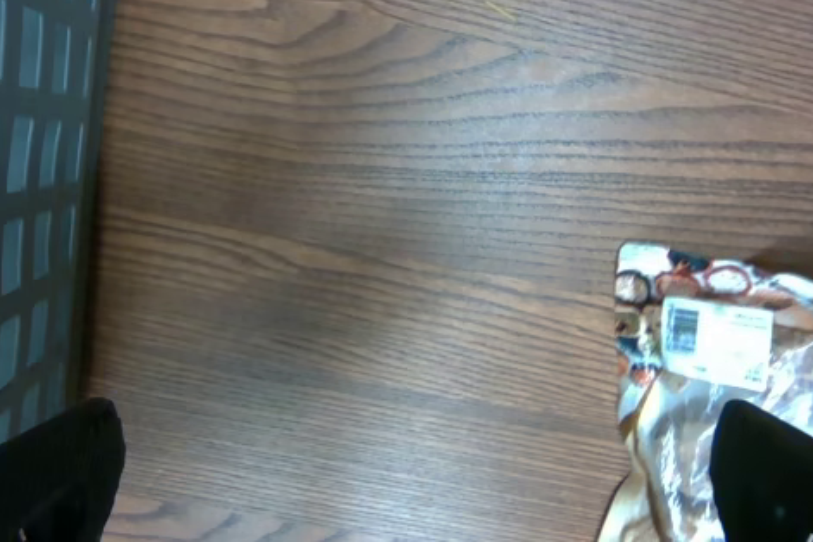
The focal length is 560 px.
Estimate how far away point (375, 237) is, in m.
0.302
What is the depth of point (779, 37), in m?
0.297
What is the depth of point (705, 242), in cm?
31.1
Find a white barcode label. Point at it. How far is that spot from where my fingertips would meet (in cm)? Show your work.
Where the fingertips would meet: pixel (405, 432), depth ≈ 9.5 cm
White barcode label: pixel (715, 335), depth ≈ 31.0 cm
Ahead = object depth - fingertip depth = 31.0 - 9.5 = 21.5 cm
Right of the fingertips ≈ 17.1 cm
Down from the fingertips ≈ 2.3 cm
Straight-line distance = √(ahead² + right² + down²) = √(21.5² + 17.1² + 2.3²) = 27.6 cm
